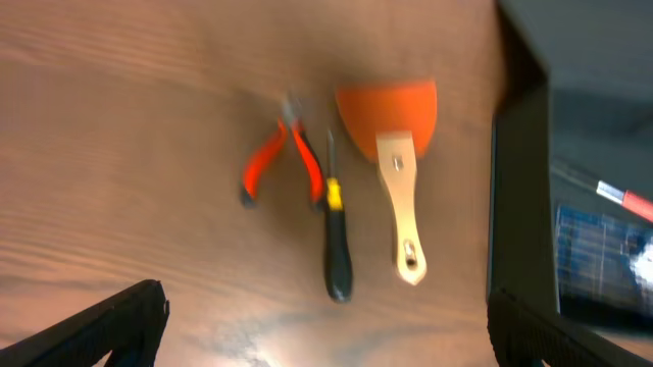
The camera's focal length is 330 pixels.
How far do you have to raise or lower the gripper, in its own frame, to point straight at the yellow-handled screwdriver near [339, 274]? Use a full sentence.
The up/down offset of the yellow-handled screwdriver near [339, 274] from the tool axis, in the end effector's frame, is 11.1 centimetres down.
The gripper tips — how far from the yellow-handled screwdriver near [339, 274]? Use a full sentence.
The separation between the fingertips and the yellow-handled screwdriver near [339, 274] measures 17.7 centimetres.
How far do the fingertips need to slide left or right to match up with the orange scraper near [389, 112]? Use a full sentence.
Measured left/right from the fingertips, the orange scraper near [389, 112] sits 5.6 centimetres to the right.
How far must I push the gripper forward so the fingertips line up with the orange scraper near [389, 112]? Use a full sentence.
The axial distance from the jaws to the orange scraper near [389, 112] is 23.8 centimetres.
